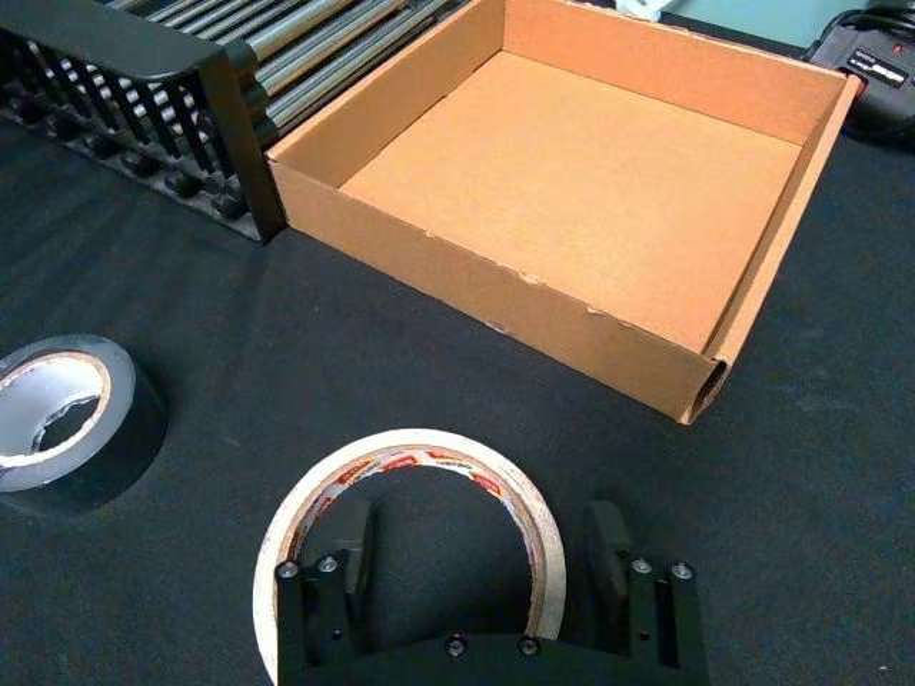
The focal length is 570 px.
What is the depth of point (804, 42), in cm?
35.4
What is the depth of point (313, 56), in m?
0.242
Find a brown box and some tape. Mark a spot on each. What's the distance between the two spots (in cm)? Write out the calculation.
Brown box: at (586, 175), depth ≈ 28.5 cm
Tape: at (49, 468), depth ≈ 17.2 cm
Difference across the image ≈ 22.8 cm
Depth difference = 28.5 - 17.2 = 11.3 cm
Straight-line distance = sqrt(difference across the image^2 + depth difference^2) = sqrt(22.8^2 + 11.3^2) = 25.4 cm
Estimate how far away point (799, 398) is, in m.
0.209
